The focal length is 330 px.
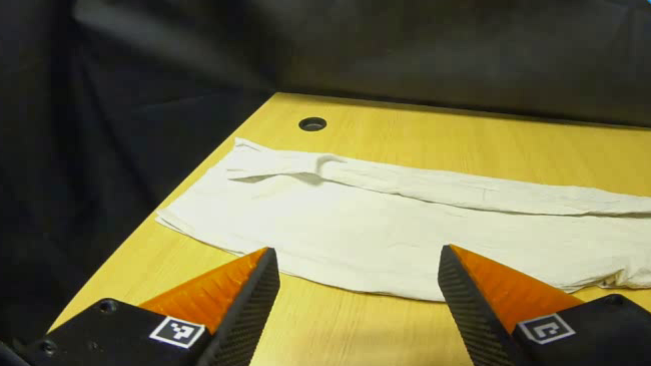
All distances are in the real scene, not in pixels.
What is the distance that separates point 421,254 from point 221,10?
0.62 meters

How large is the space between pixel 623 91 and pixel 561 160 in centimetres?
27.3

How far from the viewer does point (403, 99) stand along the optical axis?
0.62m

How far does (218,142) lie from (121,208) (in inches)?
12.35

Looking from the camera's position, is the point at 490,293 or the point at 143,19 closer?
the point at 490,293

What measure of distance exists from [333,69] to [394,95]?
140mm

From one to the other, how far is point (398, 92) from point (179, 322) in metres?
0.61

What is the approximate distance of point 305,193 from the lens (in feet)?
1.43

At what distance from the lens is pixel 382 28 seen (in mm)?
503

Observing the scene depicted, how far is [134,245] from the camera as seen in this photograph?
369mm

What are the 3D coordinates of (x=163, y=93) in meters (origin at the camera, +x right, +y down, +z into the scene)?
(-0.375, -0.209, 0.640)

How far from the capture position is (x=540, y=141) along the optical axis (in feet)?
1.64

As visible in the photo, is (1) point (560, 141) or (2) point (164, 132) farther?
(2) point (164, 132)

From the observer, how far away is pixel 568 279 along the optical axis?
261mm

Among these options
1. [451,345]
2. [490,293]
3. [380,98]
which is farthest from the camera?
[380,98]

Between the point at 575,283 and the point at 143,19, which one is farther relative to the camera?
the point at 143,19

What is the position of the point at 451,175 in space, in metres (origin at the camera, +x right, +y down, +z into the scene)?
(0.180, -0.007, 0.439)

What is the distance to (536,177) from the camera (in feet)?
1.40

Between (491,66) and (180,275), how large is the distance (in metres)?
0.62

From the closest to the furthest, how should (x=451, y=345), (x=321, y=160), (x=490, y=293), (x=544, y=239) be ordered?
1. (x=490, y=293)
2. (x=451, y=345)
3. (x=544, y=239)
4. (x=321, y=160)

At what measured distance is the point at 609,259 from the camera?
0.839 ft

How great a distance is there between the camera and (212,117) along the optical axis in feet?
2.31

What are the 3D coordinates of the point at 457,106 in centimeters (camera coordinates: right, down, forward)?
(27.3, -17.2, 60.5)
